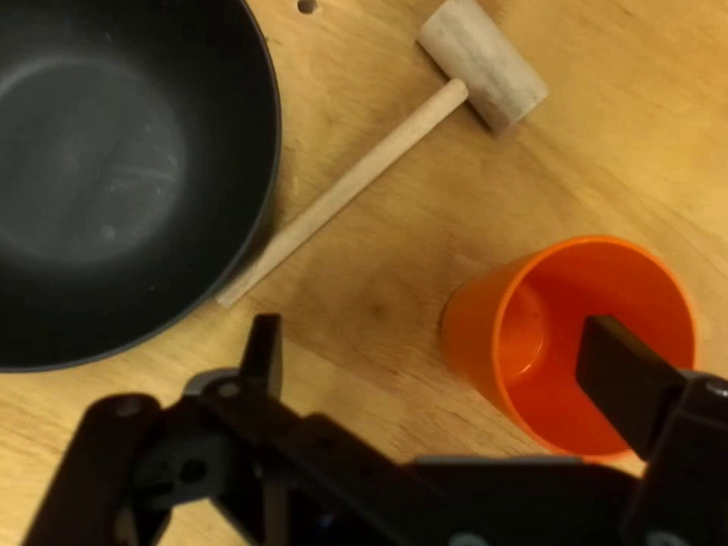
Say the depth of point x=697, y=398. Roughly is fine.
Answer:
~12 centimetres
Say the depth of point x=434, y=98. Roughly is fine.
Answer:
~27 centimetres
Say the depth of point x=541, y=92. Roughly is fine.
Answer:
~27 centimetres
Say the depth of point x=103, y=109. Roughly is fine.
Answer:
~25 centimetres
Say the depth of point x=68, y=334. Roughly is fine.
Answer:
~21 centimetres
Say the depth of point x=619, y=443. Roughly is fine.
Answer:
~22 centimetres
